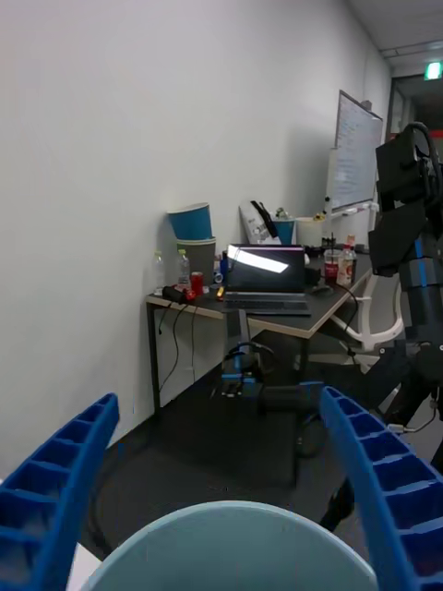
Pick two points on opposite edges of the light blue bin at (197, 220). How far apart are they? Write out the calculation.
Real size ≈ 17.9 cm
Opposite edges: (172, 225), (209, 220)
Size in the image = √((209 - 172)² + (225 - 220)²) = 37 px
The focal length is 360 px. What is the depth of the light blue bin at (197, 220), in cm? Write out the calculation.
Depth = focal length · real size / size in the image = 360 · 17.9 / 37 = 174.2 cm
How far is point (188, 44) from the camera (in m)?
1.674
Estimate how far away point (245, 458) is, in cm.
161.6
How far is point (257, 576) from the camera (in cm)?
22.2
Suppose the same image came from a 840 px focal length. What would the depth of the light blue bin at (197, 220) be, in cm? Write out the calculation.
Depth = focal length · real size / size in the image = 840 · 17.9 / 37 = 406.4 cm
